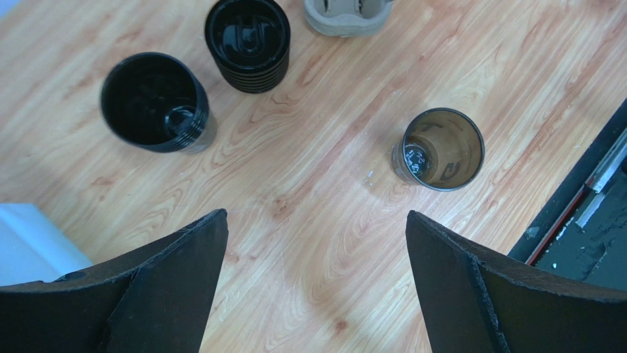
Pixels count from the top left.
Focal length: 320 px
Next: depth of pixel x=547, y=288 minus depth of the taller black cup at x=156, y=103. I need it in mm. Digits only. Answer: -277
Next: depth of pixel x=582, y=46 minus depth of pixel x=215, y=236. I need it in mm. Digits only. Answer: 326
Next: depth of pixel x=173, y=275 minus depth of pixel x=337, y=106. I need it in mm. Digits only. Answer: -333
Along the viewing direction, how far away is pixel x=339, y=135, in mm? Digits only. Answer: 423
